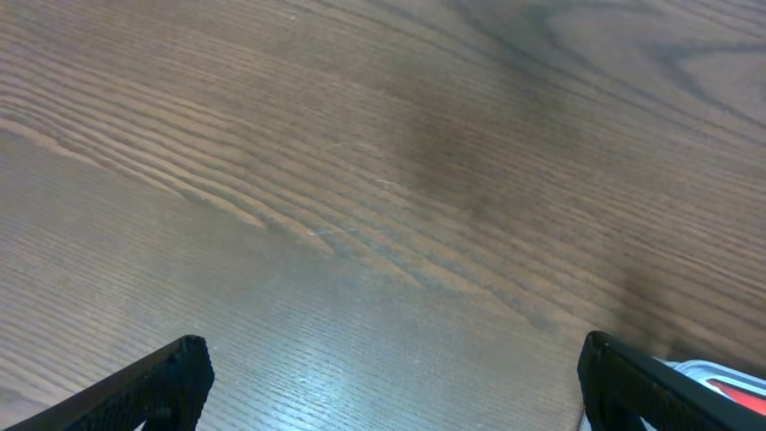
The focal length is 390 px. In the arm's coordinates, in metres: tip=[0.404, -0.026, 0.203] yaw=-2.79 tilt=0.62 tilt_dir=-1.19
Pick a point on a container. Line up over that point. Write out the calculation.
Container: pixel (718, 376)
Where the gripper would land: (389, 302)
Offset right in the image ≈ 0.237 m
Offset up in the image ≈ -0.050 m
Image right, in the arm's axes = (cos(yaw), sin(yaw)) = (cos(-2.79), sin(-2.79)) = (-0.939, -0.344)
Image up, in the arm's axes = (-sin(yaw), cos(yaw)) = (0.344, -0.939)
Move = offset right × image right + offset up × image up = 0.237 × (-0.939, -0.344) + (-0.050) × (0.344, -0.939) = (-0.240, -0.035) m
Target = tip + move = (0.404, -0.026) + (-0.240, -0.035) = (0.164, -0.061) m
Distance to move = √((-0.240)² + (-0.035)²) = 0.243 m
Already lined up (within 0.02 m)? 0.243 ≥ 0.02, so no
